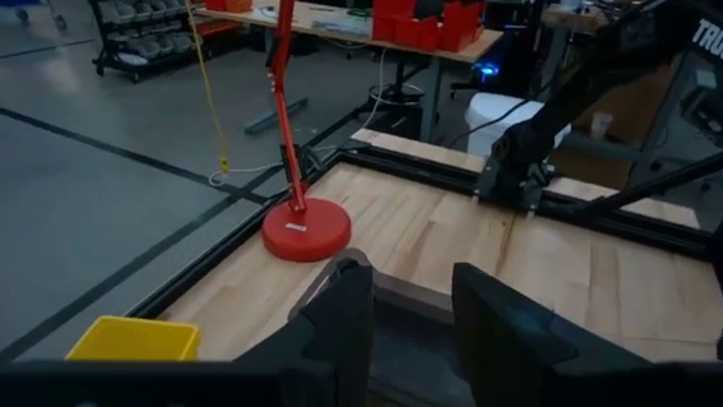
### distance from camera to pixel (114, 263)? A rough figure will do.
Approximately 1.8 meters.

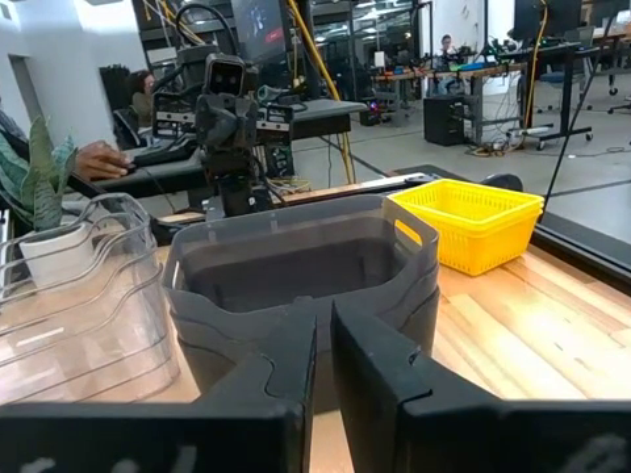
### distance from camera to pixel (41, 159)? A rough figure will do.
Approximately 0.6 meters.

